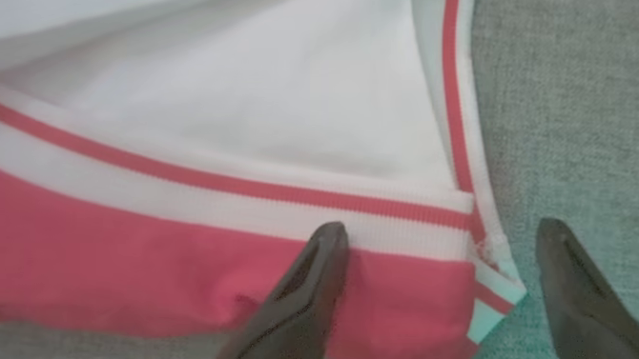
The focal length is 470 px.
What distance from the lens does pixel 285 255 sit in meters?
0.111

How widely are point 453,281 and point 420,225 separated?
1.5 centimetres

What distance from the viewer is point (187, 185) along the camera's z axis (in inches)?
4.72

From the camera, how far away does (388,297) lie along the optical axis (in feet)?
0.338

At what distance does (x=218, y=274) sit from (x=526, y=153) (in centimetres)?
8.1

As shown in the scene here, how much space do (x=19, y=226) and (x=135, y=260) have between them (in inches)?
1.19

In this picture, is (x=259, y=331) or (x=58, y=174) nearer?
(x=259, y=331)

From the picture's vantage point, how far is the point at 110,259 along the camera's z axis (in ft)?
0.396

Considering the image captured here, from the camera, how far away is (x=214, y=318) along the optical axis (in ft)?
0.373

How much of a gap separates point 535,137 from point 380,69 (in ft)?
0.145

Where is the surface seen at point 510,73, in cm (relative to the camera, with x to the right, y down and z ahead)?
(5.0, -2.9, 11.9)

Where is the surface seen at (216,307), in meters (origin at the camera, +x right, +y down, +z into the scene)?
(-0.022, 0.029, 0.114)

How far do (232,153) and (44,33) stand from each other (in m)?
0.048

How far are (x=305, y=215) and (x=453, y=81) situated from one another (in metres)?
0.051

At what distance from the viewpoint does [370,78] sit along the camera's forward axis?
4.59 inches

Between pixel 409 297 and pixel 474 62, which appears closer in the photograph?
pixel 409 297

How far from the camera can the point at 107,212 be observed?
0.404ft

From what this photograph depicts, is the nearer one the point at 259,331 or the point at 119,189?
the point at 259,331

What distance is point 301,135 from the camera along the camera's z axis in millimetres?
117

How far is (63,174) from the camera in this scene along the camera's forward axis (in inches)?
4.99

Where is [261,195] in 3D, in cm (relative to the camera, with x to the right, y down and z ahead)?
(-1.3, 0.4, 11.5)

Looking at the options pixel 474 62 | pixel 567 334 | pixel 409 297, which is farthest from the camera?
pixel 474 62

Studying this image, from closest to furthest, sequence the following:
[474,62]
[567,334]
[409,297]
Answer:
[567,334] < [409,297] < [474,62]
